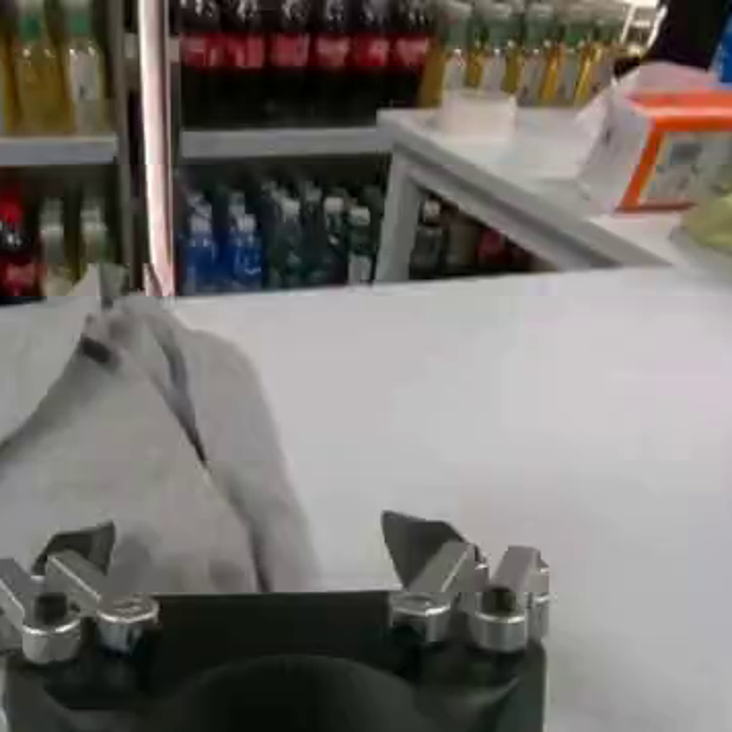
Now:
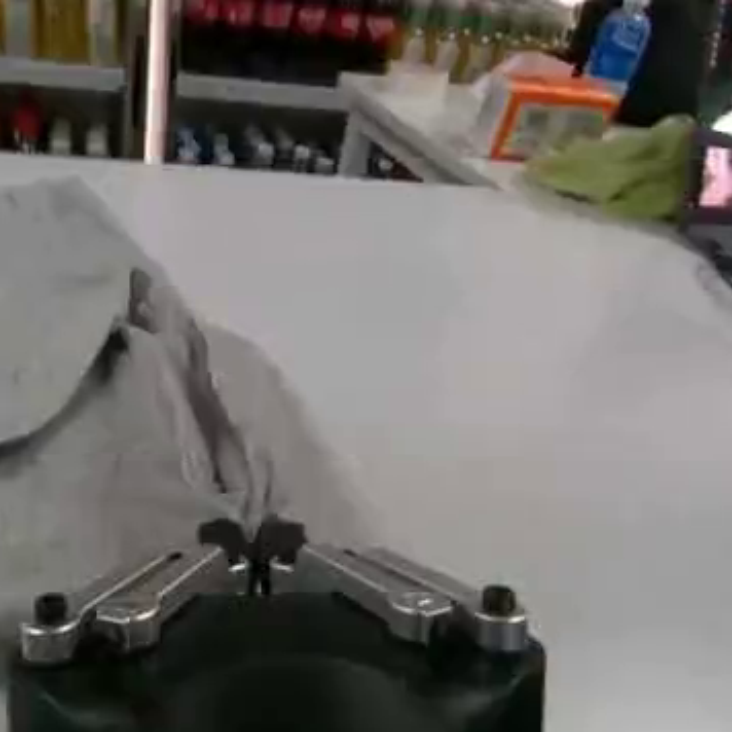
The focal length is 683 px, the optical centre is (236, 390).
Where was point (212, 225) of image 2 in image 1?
[298, 422]
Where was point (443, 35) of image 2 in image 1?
[485, 51]
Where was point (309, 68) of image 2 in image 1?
[337, 109]
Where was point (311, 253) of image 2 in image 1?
[479, 464]
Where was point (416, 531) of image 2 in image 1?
out of view
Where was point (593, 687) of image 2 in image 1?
out of view
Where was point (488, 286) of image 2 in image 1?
out of view
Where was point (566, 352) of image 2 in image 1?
out of view
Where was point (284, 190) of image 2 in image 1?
[384, 321]
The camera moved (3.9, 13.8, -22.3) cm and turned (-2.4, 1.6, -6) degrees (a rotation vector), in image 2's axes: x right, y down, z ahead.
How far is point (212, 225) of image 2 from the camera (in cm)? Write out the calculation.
Same point in image 1: (298, 422)
Lens distortion: small
Corrected for the turn = (298, 422) rotated by (2.4, -1.6, 6) degrees = (277, 399)
Shift in y = 399 − 225 = 174 px
Pixels from centre = 399 − 390 = 9 px
Depth = (focal length × move down − pixels from centre × move ahead) / shift = (683 × 13.8 − 9 × (-22.3)) / 174 = (9425.4 − (-200.7)) / 174 = 9626.1 / 174 = 55.3 cm
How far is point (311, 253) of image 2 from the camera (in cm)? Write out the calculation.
Same point in image 1: (479, 464)
Lens distortion: small
Corrected for the turn = (479, 464) rotated by (2.4, -1.6, 6) degrees = (449, 458)
Shift in y = 458 − 253 = 205 px
Pixels from centre = 458 − 390 = 68 px
Depth = (focal length × move down − pixels from centre × move ahead) / shift = (683 × 13.8 − 68 × (-22.3)) / 205 = (9425.4 − (-1516.4)) / 205 = 10941.8 / 205 = 53.4 cm
